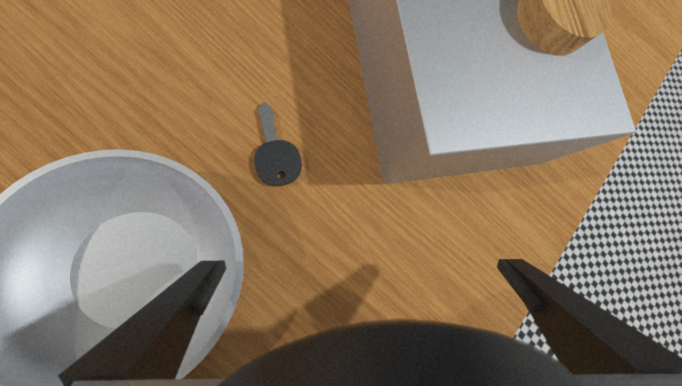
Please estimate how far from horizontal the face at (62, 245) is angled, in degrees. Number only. 25
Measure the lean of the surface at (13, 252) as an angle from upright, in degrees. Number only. 42
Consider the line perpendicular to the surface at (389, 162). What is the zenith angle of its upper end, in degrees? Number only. 90
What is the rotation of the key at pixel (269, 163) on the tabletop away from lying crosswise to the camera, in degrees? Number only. 75
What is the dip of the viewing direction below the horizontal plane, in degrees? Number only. 74
